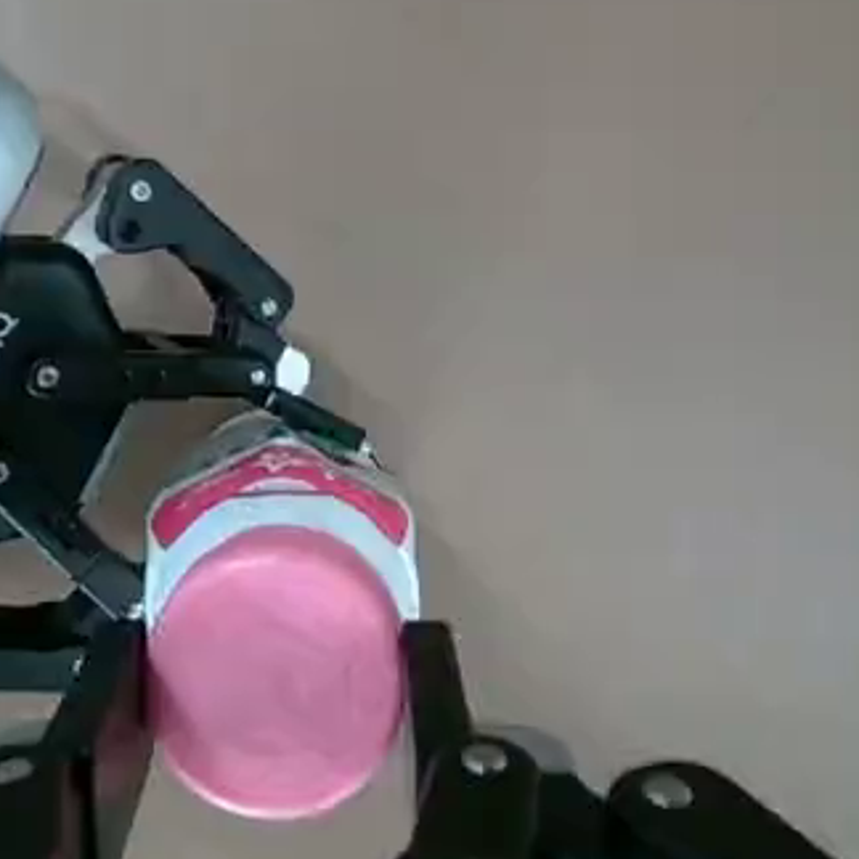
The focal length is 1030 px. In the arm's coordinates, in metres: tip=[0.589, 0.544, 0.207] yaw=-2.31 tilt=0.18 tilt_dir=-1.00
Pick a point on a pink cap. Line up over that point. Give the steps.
Pink cap: at (271, 669)
Where the gripper would land: (281, 663)
Offset right in the picture ≈ -0.001 m
Offset up in the picture ≈ 0.004 m
Picture right, in the arm's axes = (cos(yaw), sin(yaw)) = (cos(-2.31), sin(-2.31)) = (-0.674, -0.739)
Picture up, in the arm's axes = (-sin(yaw), cos(yaw)) = (0.739, -0.674)
Move = offset right × picture right + offset up × picture up = -0.001 × (-0.674, -0.739) + 0.004 × (0.739, -0.674) = (0.004, -0.002) m
Goal = tip + move = (0.589, 0.544) + (0.004, -0.002) = (0.593, 0.542) m
Length of the move = √(0.004² + (-0.002)²) = 0.004 m
Already lined up (within 0.02 m)? 0.004 < 0.02, so yes
